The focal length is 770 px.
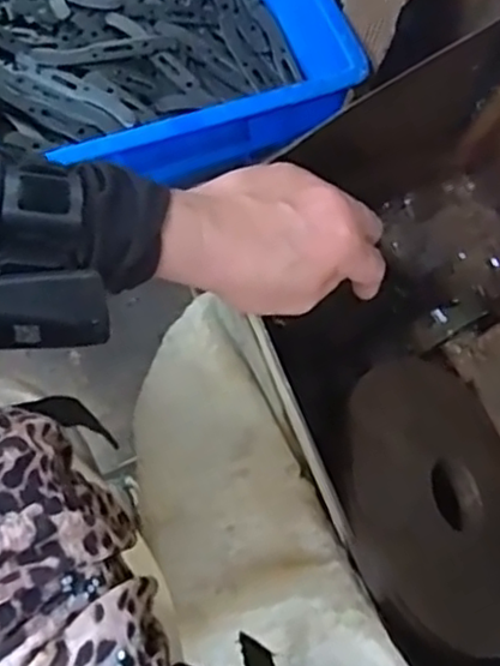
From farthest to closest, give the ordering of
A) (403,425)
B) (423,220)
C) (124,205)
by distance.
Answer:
(423,220), (403,425), (124,205)

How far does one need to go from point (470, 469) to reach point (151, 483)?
0.773 ft

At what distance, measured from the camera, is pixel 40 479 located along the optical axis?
0.25 meters

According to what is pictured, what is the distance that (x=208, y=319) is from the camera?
545mm

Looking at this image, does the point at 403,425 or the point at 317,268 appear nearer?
the point at 317,268

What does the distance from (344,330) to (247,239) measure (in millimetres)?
239

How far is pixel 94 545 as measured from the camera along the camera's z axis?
0.799 feet

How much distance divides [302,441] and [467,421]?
13.1 cm

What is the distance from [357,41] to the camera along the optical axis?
0.56 m

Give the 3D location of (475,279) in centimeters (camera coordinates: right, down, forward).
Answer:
(18.7, -4.6, 62.6)

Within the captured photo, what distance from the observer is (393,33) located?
53.9 centimetres

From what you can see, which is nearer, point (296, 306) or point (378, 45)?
point (296, 306)

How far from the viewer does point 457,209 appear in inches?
25.29

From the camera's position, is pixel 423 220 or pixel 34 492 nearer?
pixel 34 492

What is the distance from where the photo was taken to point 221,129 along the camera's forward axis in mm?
553

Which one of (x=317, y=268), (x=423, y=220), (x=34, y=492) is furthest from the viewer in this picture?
(x=423, y=220)

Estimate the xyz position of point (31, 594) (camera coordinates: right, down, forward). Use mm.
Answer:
(-60, 71, 223)

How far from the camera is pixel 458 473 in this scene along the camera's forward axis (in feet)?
1.76

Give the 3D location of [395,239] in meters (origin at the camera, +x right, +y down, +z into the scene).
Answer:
(0.123, -0.080, 0.637)

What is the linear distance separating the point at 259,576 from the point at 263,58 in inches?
16.73

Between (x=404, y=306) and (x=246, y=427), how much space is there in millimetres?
159

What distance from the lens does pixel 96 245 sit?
36.1cm

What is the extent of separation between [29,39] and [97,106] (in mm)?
88
